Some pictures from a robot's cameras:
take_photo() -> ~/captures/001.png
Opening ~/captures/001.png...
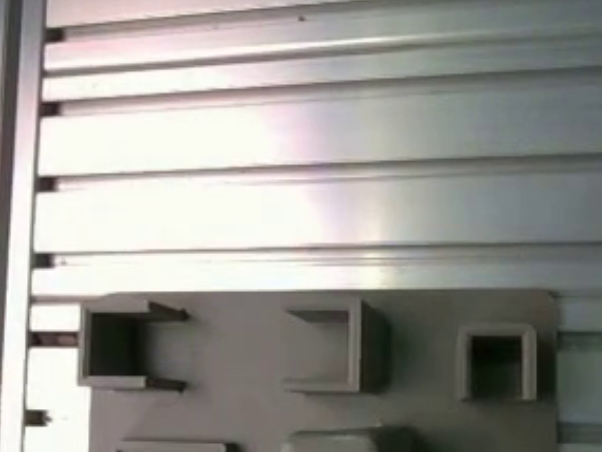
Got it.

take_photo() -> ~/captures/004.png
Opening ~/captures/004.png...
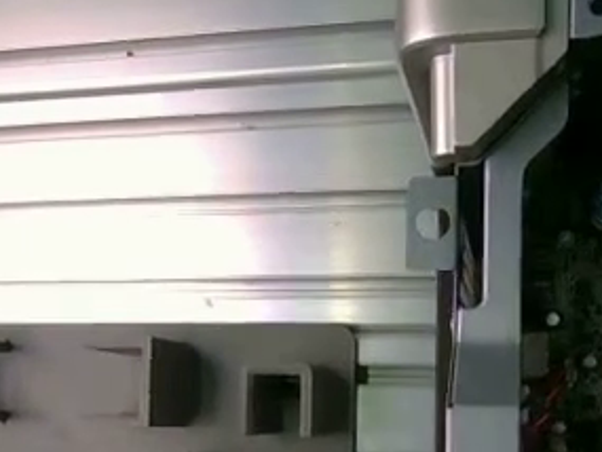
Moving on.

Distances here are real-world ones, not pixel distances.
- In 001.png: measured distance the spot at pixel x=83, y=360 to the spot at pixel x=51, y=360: 64 mm
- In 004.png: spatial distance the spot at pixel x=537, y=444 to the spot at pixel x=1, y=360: 254 mm
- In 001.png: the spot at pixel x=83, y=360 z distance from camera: 359 mm
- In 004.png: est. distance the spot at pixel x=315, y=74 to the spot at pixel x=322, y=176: 48 mm
